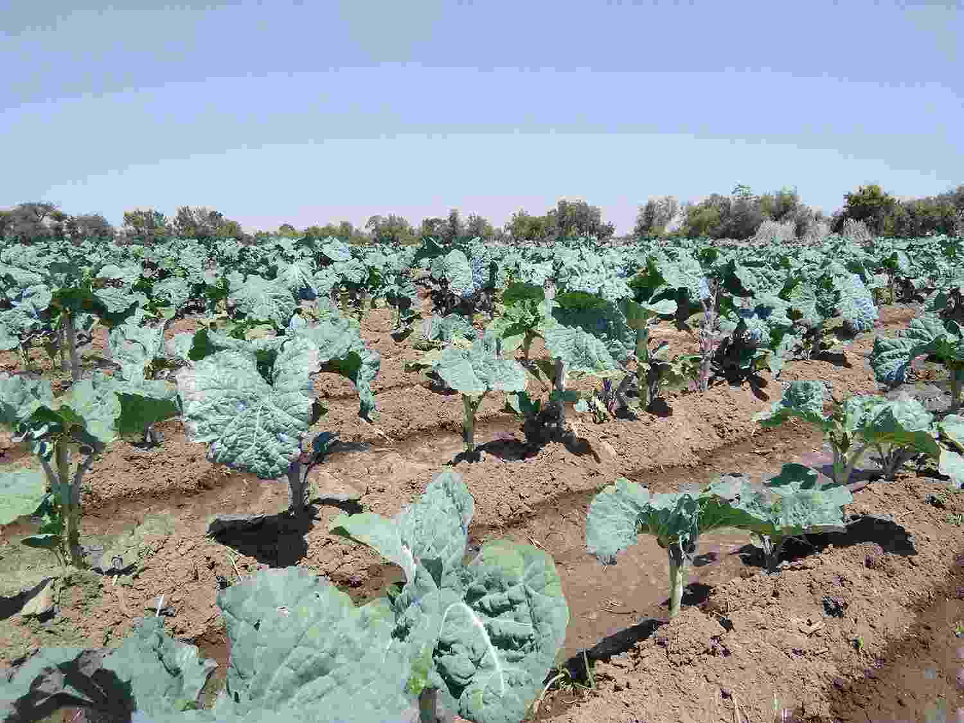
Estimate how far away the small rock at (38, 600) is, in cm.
331.1
